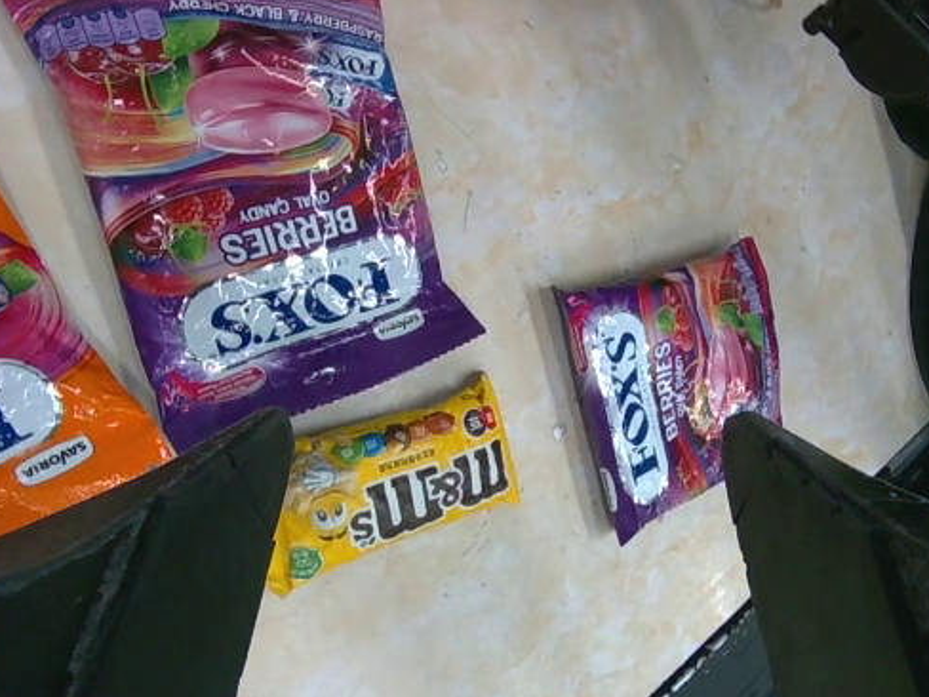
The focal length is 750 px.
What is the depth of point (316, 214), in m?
0.286
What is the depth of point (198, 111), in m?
0.264
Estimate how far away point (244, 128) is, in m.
0.271
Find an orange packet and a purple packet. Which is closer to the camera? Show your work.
Orange packet: at (12, 425), depth ≈ 23.3 cm
Purple packet: at (672, 353), depth ≈ 38.8 cm
Comparison: 23.3 < 38.8
Closer: orange packet
